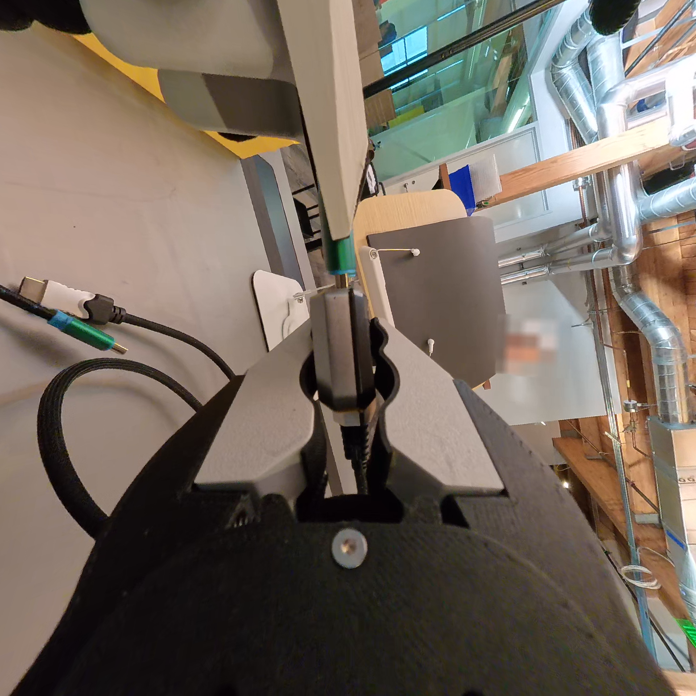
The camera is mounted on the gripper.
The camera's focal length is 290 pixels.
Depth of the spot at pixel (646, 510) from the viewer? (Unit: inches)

Maybe 168.6 inches.

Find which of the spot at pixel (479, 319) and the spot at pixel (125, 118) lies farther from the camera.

The more distant is the spot at pixel (479, 319).

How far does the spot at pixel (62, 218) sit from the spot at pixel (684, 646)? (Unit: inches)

The distance is about 318.9 inches.

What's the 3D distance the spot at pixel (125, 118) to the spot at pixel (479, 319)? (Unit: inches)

That's roughly 21.3 inches.

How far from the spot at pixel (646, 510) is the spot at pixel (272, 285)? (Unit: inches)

Around 252.2 inches.

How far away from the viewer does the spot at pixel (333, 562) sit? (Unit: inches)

It's roughly 1.9 inches from the lens.

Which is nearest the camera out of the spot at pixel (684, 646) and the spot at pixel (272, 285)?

the spot at pixel (272, 285)

